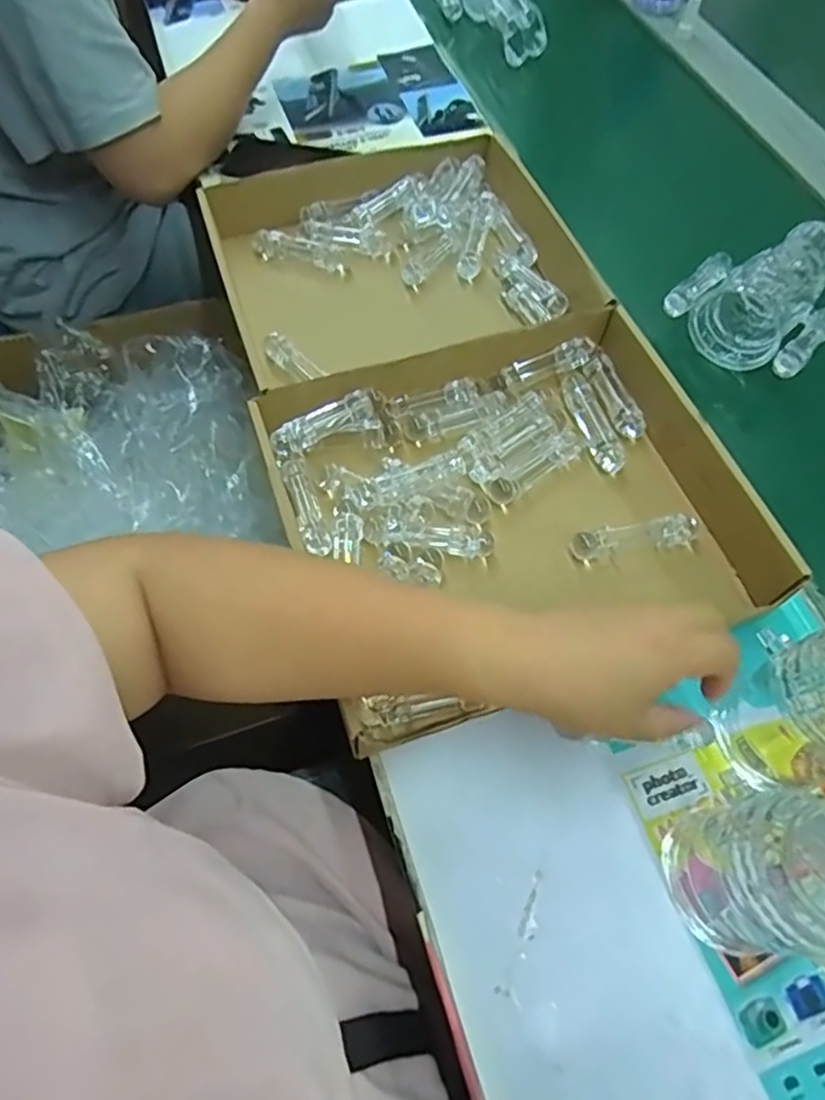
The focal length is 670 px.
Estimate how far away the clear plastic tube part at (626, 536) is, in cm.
49.6
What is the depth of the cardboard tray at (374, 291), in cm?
63.0
